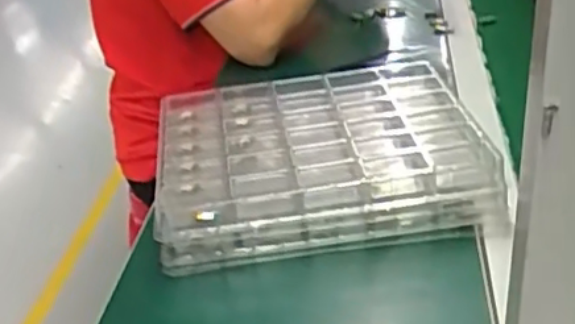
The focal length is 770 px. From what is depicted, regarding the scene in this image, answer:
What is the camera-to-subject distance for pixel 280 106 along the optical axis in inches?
31.25

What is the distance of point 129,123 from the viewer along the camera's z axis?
1.136 metres

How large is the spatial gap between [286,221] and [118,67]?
0.564 meters

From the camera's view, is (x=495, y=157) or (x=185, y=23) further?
(x=185, y=23)

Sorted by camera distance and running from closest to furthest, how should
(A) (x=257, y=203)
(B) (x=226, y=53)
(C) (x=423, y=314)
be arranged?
(C) (x=423, y=314) < (A) (x=257, y=203) < (B) (x=226, y=53)

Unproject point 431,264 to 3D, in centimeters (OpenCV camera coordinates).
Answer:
(12.0, 8.5, 63.5)

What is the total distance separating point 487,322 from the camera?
1.851 feet

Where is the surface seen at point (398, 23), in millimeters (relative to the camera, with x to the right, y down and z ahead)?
(165, -206, 1138)

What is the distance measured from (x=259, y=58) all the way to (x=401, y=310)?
48.8cm

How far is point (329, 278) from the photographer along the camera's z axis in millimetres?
636

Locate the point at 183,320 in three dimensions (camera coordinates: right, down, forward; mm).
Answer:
(-79, 121, 588)

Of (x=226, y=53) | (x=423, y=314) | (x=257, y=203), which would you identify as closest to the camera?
(x=423, y=314)

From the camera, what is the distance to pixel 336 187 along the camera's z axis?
0.643 meters

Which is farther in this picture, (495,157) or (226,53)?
(226,53)

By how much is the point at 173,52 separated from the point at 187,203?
1.416 feet

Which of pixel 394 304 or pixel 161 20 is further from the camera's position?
pixel 161 20

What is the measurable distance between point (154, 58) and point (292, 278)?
511 millimetres

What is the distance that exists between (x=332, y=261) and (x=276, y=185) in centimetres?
8.0

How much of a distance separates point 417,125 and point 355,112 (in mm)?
80

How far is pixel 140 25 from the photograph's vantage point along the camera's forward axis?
3.423 feet

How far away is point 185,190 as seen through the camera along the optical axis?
0.671 m

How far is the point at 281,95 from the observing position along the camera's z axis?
2.583 ft

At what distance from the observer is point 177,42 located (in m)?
1.032
